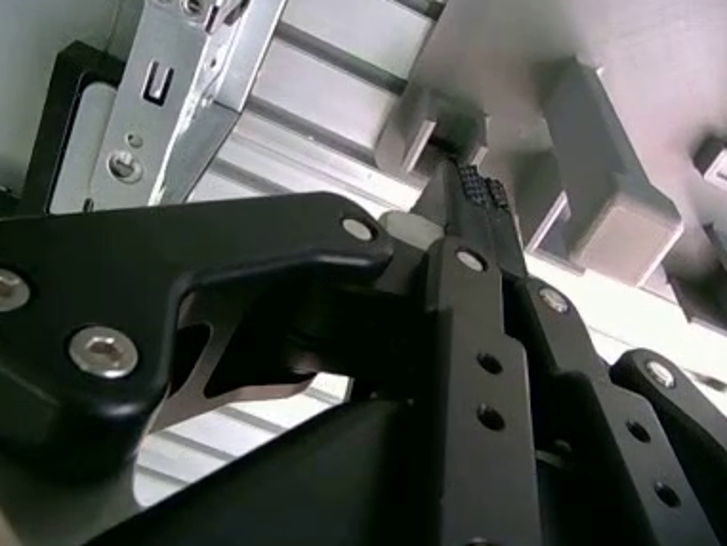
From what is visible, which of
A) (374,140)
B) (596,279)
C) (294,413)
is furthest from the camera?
(294,413)

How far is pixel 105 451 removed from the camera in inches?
2.89

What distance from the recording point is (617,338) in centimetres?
42.7

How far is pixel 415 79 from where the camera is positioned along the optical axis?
35.2 centimetres

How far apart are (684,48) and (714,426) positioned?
0.888 ft

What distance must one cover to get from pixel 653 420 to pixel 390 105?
0.29 meters

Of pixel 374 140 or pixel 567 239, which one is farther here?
pixel 374 140

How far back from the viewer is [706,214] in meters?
0.37

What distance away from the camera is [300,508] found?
0.237 ft

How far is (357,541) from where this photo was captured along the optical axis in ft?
0.23

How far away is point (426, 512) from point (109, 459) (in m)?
0.03

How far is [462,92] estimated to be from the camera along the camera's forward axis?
35.2 centimetres

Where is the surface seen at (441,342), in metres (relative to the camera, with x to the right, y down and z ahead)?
(0.010, 0.009, 0.094)

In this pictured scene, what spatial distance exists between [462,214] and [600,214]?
95mm

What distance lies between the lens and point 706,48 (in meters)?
0.33

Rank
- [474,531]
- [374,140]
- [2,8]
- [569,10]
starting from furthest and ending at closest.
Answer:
[374,140] → [569,10] → [2,8] → [474,531]

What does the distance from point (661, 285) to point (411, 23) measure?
0.19 metres

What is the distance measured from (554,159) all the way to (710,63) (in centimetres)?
8.2

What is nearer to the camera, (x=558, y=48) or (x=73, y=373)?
(x=73, y=373)

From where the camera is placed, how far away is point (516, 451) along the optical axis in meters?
0.08

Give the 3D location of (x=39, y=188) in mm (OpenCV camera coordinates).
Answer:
(-89, -23, 211)

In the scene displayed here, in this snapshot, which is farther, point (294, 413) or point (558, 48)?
point (294, 413)

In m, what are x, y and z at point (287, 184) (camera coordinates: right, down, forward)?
(-0.039, -0.046, 0.394)
